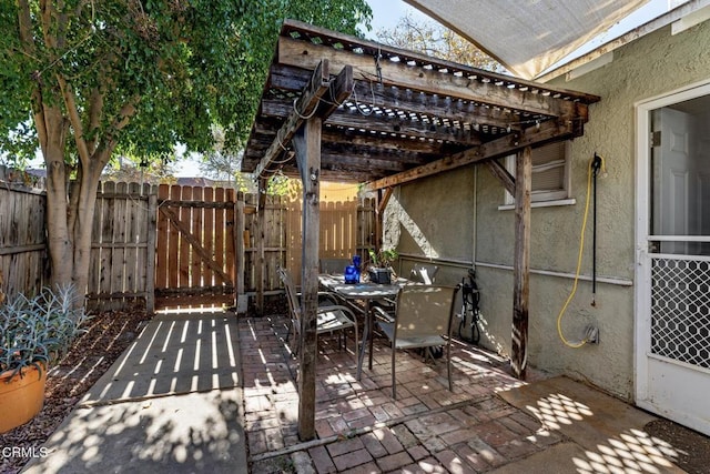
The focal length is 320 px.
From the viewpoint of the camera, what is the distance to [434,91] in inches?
85.4

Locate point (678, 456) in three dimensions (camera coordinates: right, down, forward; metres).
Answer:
(2.00, 1.36, 1.99)

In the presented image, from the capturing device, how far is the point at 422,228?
5293mm

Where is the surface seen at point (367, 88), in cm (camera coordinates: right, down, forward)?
(9, -107, 231)

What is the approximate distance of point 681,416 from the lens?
7.59 feet

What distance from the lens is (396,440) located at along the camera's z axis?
6.96 ft

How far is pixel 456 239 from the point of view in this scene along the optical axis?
14.7 ft

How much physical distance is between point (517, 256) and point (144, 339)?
435 centimetres

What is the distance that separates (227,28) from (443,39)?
6.45 metres

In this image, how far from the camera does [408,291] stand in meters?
2.67

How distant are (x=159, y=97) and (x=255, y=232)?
98.7 inches

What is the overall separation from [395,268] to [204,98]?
409 centimetres

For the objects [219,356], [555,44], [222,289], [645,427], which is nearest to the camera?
[645,427]

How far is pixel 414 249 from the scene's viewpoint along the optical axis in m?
5.49

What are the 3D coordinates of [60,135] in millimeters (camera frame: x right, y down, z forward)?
(-3166, -1085, 3455)

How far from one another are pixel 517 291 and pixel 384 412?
67.1 inches

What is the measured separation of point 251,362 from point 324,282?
1.28 m

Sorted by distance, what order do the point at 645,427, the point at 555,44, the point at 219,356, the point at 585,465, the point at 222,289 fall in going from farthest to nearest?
the point at 222,289 → the point at 219,356 → the point at 555,44 → the point at 645,427 → the point at 585,465

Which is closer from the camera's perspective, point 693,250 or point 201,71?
point 693,250

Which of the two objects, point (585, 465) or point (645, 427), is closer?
point (585, 465)

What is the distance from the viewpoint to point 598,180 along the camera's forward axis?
2.82 metres

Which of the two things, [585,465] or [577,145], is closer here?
[585,465]

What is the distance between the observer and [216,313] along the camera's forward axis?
17.3 ft
